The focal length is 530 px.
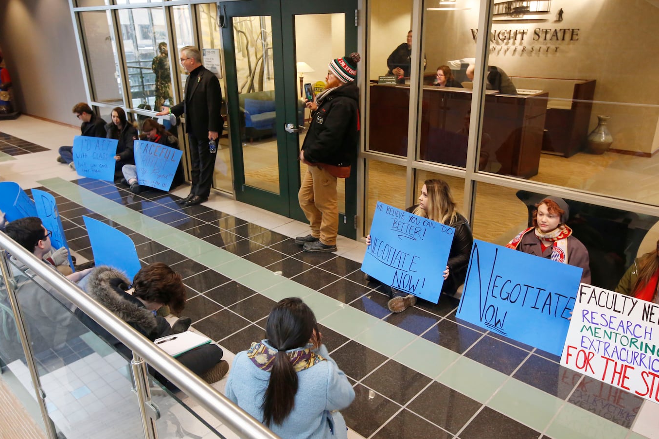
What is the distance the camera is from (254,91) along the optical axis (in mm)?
6107

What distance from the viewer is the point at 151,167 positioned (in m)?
7.23

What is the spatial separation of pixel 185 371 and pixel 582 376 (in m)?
2.83

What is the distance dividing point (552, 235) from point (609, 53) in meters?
1.39

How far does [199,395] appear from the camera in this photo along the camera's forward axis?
132cm

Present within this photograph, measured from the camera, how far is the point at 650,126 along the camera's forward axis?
3.52m

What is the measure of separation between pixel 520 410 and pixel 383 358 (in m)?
0.91

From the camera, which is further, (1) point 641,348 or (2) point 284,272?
(2) point 284,272

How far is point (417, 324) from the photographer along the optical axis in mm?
3954

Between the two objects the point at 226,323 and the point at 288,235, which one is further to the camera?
the point at 288,235

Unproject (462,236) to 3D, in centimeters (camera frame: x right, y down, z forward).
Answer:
(102, 13, 406)

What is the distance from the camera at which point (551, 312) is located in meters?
3.53

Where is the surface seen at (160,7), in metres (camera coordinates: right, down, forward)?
(-2.19, -2.75, 6.90)

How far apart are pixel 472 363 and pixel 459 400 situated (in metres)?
0.40

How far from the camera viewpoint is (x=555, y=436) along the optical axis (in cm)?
284

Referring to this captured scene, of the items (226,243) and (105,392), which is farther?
(226,243)

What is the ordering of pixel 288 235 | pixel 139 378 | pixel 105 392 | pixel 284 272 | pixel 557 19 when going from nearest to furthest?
pixel 139 378 < pixel 105 392 < pixel 557 19 < pixel 284 272 < pixel 288 235

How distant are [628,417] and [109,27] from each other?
27.7 ft

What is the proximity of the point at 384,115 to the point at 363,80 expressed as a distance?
0.38 meters

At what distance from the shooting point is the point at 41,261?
2.01m

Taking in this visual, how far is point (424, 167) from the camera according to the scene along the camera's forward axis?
471 centimetres

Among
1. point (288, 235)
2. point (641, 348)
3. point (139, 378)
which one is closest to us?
point (139, 378)

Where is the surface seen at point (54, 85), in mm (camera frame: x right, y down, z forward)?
(-6216, -3030, 12023)
